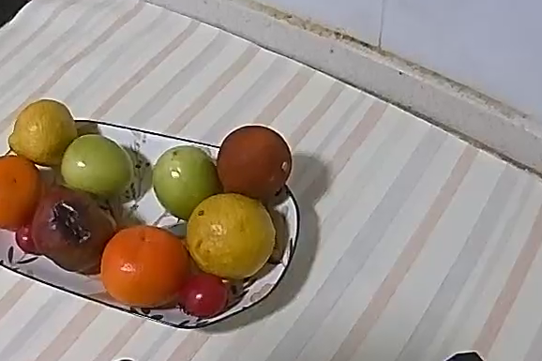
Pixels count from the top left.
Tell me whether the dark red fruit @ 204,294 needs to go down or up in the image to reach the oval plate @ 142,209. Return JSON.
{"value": "up"}

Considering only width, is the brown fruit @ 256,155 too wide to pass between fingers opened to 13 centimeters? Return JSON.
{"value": false}

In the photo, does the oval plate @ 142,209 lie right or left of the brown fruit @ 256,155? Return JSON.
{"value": "left"}

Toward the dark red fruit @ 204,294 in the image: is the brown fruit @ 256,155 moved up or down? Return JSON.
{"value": "down"}

